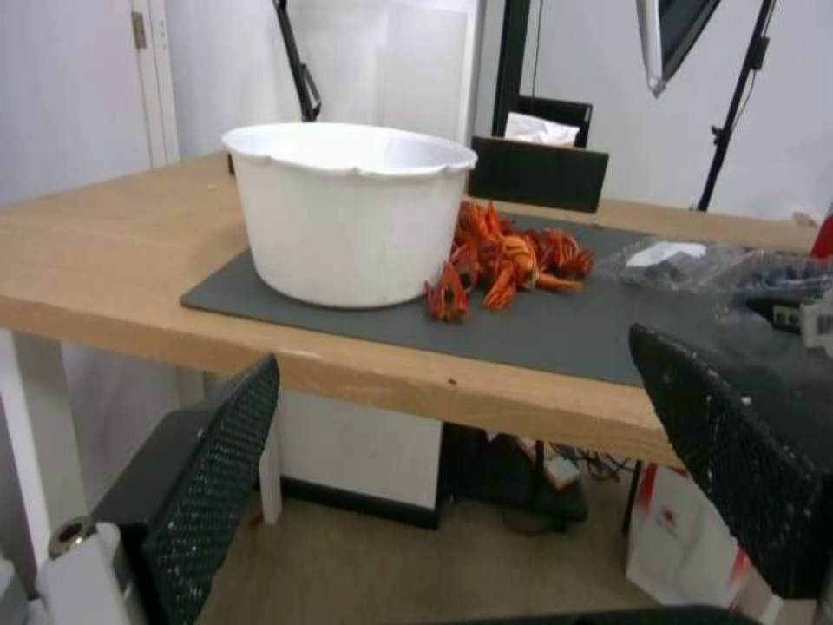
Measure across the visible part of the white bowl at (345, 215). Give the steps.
Actual size ≈ 17.5 cm
Edges: (244, 211), (455, 220)
Size in the image = √((455 − 244)² + (220 − 211)²) = 211 px
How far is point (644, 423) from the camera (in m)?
0.271
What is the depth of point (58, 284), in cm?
34.1
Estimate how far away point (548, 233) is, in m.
0.482
